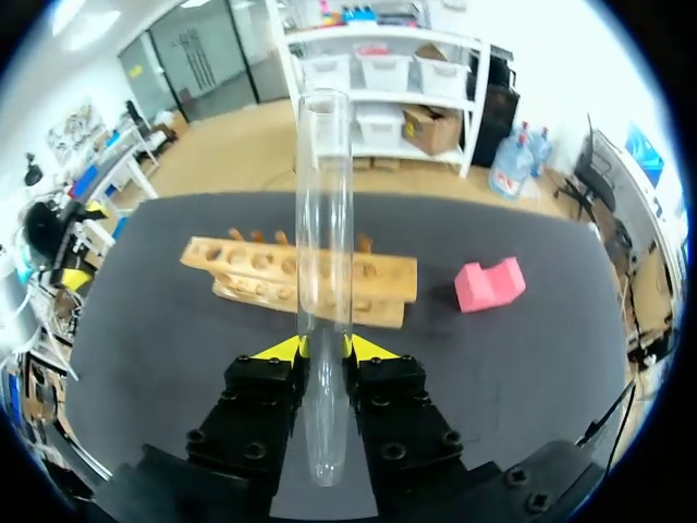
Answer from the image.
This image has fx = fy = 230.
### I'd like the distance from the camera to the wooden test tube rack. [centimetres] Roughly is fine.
20 cm

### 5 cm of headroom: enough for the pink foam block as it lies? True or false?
true

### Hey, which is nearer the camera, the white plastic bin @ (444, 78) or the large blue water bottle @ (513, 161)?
the white plastic bin

